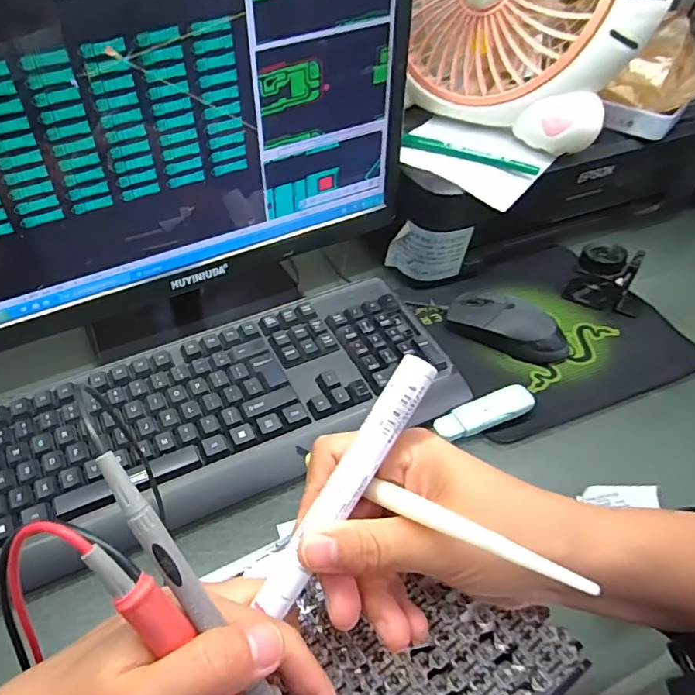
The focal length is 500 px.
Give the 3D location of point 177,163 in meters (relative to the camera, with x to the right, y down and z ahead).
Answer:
(-0.141, -0.148, 0.396)

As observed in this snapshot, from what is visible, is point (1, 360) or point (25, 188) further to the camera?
point (1, 360)

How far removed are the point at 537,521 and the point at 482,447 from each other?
24.4cm

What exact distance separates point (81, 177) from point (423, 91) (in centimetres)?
36.8

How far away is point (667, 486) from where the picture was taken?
62.2cm

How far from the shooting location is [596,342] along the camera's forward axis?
54.9cm

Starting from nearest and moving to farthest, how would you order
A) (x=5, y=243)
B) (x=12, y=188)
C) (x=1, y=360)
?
(x=12, y=188)
(x=1, y=360)
(x=5, y=243)

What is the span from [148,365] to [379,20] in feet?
1.12

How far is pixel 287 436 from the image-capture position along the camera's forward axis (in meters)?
0.40

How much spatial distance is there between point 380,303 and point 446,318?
0.08 m

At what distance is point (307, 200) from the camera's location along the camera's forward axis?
48.8 cm

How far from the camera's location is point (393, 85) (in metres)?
0.47

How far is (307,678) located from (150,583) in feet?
0.25

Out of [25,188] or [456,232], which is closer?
[25,188]

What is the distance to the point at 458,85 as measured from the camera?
0.55 m

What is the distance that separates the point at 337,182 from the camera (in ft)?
1.62

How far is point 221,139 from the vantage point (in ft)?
1.34

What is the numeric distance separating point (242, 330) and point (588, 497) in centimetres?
30.9

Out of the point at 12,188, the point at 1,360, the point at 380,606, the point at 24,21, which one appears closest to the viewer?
the point at 380,606

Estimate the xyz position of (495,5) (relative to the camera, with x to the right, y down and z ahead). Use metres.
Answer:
(0.116, -0.289, 0.481)

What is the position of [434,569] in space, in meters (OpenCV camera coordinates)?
(0.032, 0.088, 0.203)

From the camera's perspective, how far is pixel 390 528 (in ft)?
0.67

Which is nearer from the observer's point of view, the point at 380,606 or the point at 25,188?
the point at 380,606
